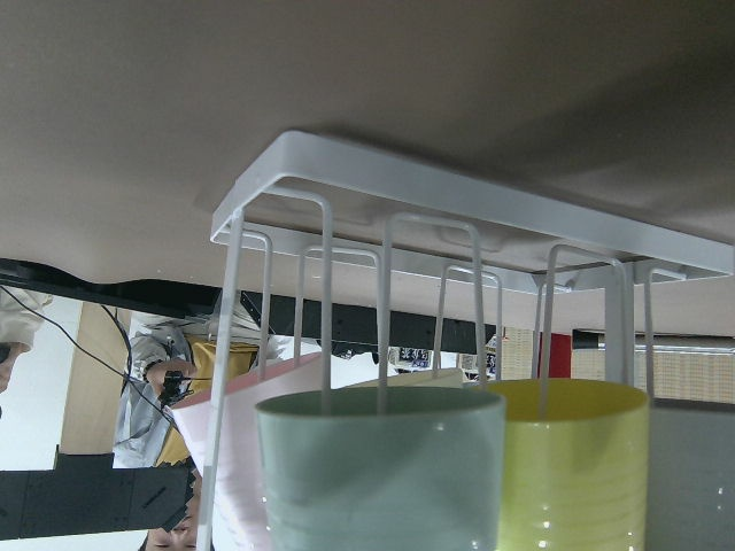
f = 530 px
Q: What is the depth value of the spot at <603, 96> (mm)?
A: Somewhere near 130 mm.
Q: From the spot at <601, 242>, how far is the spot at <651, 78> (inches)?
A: ~4.1 in
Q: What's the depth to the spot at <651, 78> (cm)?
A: The depth is 12.0 cm.
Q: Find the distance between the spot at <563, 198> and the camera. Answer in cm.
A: Roughly 20.5 cm from the viewpoint.
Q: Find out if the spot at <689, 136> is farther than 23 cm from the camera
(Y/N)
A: N.
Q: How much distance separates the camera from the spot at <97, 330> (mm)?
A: Around 1076 mm.
